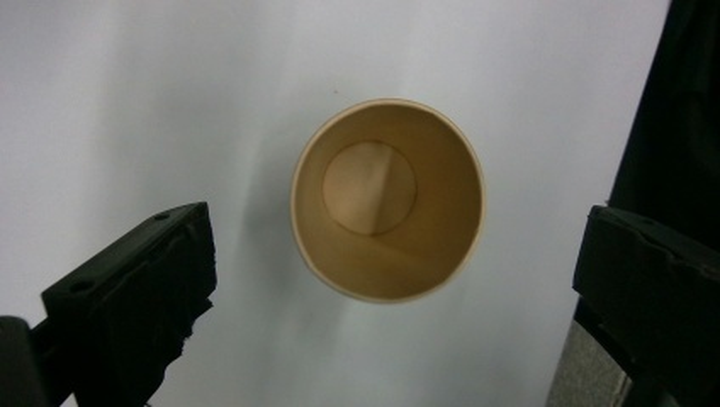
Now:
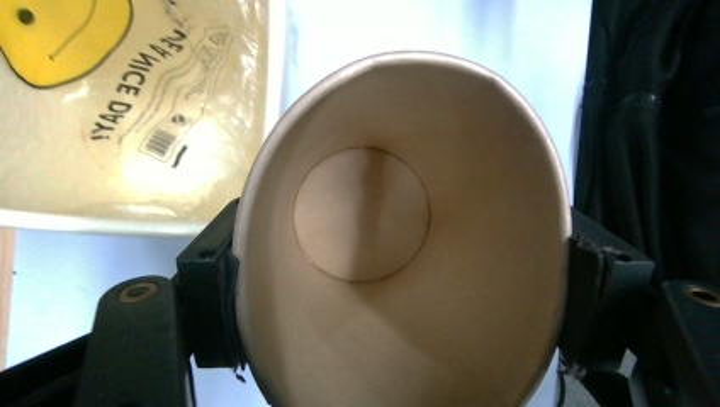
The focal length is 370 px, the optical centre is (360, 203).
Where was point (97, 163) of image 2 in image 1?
out of view
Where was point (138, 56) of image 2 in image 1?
out of view
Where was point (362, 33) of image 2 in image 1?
out of view
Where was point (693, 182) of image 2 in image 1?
out of view
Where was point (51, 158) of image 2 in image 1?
out of view
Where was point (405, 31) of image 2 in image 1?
out of view
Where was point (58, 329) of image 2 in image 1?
out of view
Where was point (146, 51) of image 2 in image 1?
out of view
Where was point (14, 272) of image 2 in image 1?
out of view
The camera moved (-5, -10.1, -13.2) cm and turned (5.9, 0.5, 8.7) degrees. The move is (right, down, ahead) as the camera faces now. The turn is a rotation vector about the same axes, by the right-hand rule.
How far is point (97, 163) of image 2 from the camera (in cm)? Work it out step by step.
Same point in image 1: out of view, so can't triangulate
Depth ≈ 27.8 cm
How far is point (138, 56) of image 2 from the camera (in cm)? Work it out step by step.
Same point in image 1: out of view, so can't triangulate
Depth ≈ 25.8 cm
